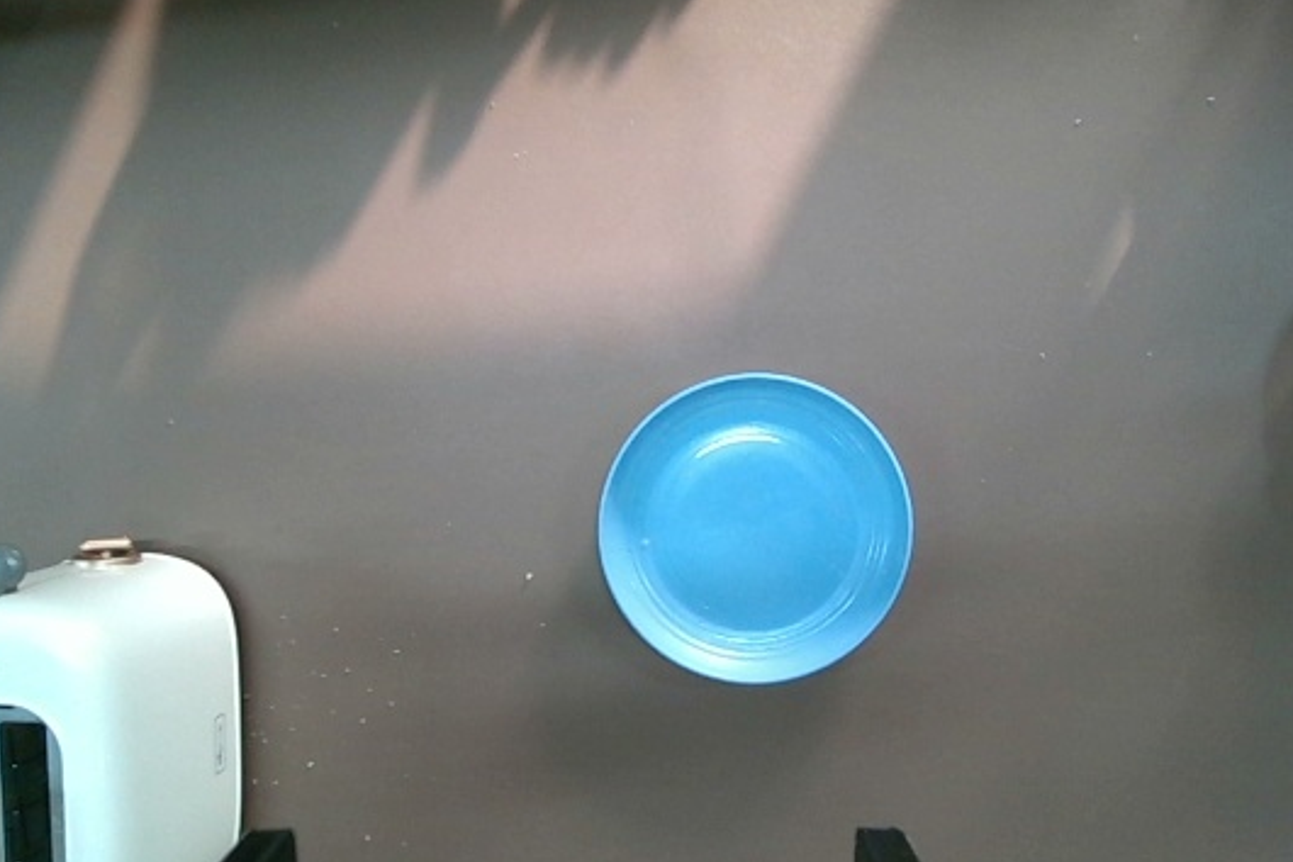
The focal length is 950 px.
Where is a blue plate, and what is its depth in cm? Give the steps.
Pixel: (758, 500)
Edges: (645, 638), (866, 418)
Span in pixels = sqrt((866 - 645)^2 + (638 - 418)^2) = 312 px
Real span ≈ 19.9 cm
Distance = focal length * real span / span in pixels = 950 * 19.9 / 312 = 60.6 cm
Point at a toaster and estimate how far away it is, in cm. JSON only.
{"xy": [81, 678], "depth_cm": 47.4}
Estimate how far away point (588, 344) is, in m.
0.617
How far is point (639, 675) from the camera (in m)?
0.634
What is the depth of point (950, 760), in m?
0.635
